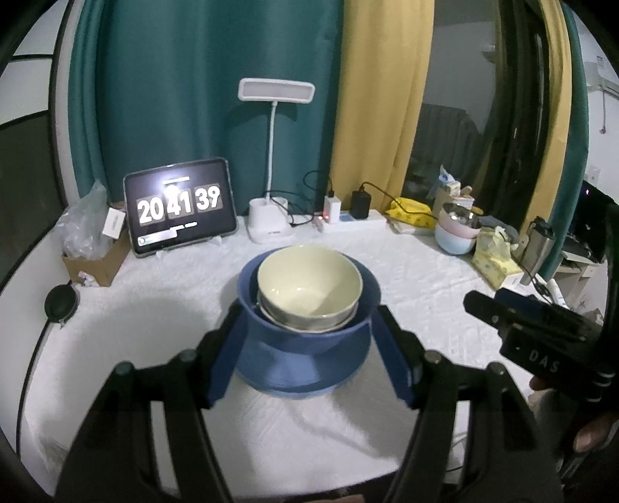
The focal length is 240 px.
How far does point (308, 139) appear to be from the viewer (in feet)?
1.779

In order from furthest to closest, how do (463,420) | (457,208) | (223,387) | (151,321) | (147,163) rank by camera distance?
1. (457,208)
2. (147,163)
3. (151,321)
4. (463,420)
5. (223,387)

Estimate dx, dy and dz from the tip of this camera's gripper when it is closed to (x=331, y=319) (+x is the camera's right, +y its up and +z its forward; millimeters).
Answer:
(23, -33, 95)

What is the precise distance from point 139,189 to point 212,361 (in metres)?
0.488

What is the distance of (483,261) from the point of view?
45.7 cm

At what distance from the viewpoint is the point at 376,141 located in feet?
1.725

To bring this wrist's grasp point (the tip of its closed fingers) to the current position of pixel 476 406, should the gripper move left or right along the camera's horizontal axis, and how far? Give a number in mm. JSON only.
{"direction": "right", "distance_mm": 62}

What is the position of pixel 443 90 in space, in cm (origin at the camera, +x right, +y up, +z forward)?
(66.8, 78.6, 83.2)

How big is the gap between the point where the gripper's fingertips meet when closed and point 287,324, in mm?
115

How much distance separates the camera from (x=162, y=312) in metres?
0.321

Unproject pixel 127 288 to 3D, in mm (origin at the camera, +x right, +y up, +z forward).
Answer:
(-337, -72, 347)

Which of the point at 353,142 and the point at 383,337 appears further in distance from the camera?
the point at 353,142

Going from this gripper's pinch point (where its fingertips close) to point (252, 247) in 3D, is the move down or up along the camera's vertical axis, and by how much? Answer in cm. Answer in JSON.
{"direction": "up", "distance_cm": 4.1}

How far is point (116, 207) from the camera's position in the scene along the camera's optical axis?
1.410 feet

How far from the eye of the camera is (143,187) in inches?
15.95

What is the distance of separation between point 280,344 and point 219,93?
0.517 m

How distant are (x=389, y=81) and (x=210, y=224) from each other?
0.523 meters

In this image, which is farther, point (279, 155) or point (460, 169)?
point (460, 169)

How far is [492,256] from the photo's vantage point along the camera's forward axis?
43.2cm

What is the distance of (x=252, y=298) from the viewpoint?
0.866 feet

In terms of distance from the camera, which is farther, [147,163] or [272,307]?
[147,163]

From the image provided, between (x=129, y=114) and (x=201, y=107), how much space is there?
17.8 cm

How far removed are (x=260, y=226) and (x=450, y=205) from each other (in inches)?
19.04

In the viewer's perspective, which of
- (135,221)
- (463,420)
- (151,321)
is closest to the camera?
(463,420)

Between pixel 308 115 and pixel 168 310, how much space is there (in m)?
0.507

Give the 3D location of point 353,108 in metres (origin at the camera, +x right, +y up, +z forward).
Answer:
(0.105, 0.322, 0.469)

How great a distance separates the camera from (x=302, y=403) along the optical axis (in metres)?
0.237
